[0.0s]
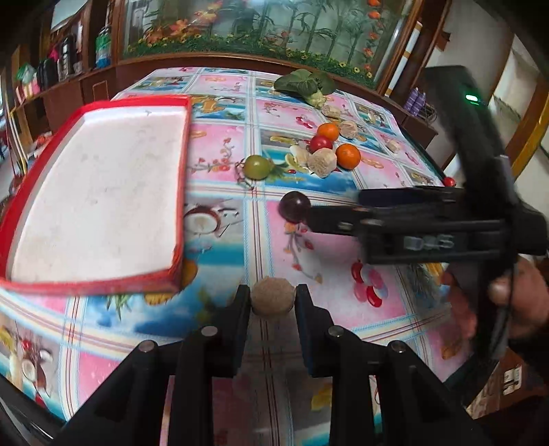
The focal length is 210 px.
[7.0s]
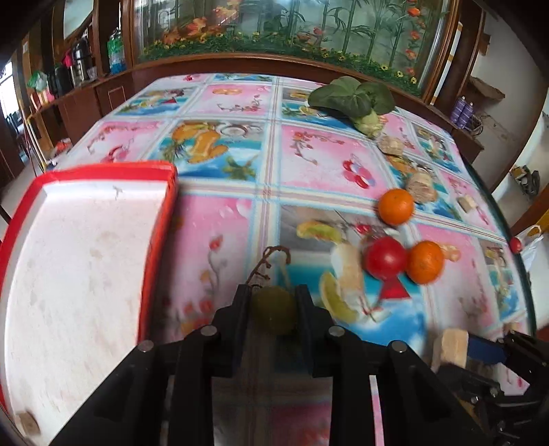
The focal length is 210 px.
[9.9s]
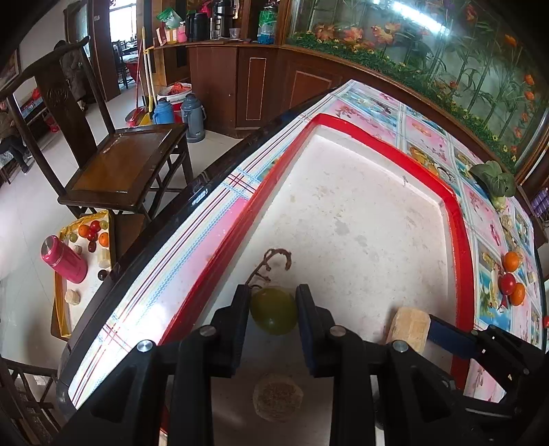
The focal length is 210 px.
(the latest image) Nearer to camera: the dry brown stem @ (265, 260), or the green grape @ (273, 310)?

The green grape is closest.

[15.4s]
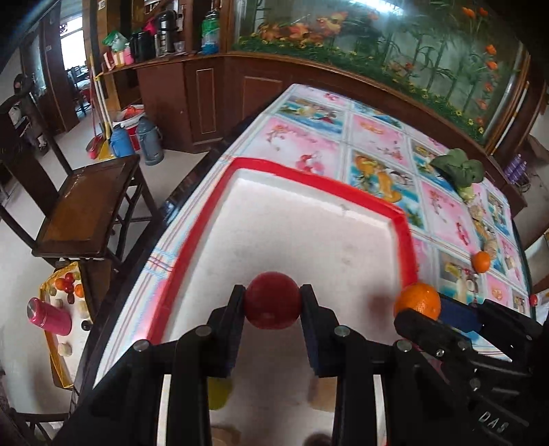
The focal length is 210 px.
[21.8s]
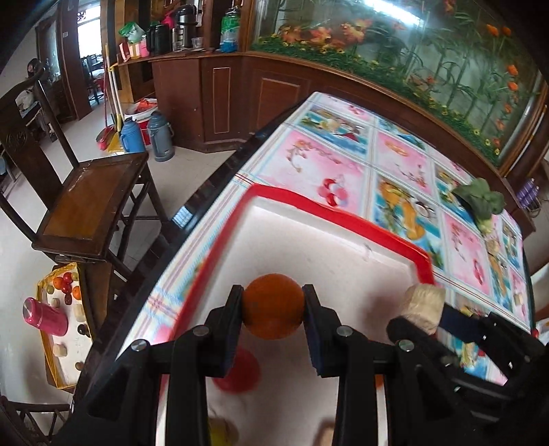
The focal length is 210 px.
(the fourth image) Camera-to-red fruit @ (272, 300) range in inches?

It's about 3.9 in away.

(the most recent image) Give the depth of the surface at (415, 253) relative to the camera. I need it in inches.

The depth is 7.0 in.

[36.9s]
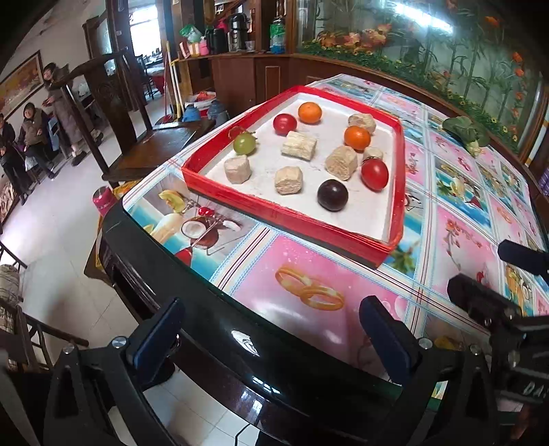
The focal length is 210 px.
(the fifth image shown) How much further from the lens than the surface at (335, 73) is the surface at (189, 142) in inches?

By about 21.0 in.

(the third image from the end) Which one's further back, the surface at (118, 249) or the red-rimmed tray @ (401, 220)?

It's the surface at (118, 249).

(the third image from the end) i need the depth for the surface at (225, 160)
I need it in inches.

9.2 in from the camera.

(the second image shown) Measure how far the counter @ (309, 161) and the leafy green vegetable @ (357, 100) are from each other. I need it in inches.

Close to 6.1 in.

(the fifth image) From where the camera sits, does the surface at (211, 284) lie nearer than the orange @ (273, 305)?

nope

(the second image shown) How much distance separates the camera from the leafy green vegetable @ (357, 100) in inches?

About 9.6 in from the camera.

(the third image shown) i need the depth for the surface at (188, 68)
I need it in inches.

I'd say 52.2 in.

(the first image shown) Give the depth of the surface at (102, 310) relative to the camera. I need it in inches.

About 4.1 in.

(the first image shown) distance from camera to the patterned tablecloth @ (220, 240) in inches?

It's 6.4 in away.

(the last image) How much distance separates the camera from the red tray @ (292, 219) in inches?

Approximately 6.0 in.

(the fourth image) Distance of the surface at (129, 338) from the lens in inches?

I'd estimate 4.9 in.

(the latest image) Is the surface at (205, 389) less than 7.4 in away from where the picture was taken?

yep

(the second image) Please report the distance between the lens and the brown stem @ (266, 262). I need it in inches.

About 5.5 in.

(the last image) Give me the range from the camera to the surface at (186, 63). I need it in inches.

Its depth is about 51.3 in.

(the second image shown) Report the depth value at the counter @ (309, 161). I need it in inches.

The depth is 8.2 in.

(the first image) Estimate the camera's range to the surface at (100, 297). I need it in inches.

Looks like 4.3 in.

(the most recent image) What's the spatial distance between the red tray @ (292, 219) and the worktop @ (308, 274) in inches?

Somewhere around 1.6 in.

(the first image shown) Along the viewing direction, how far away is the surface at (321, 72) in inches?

I'd say 14.3 in.

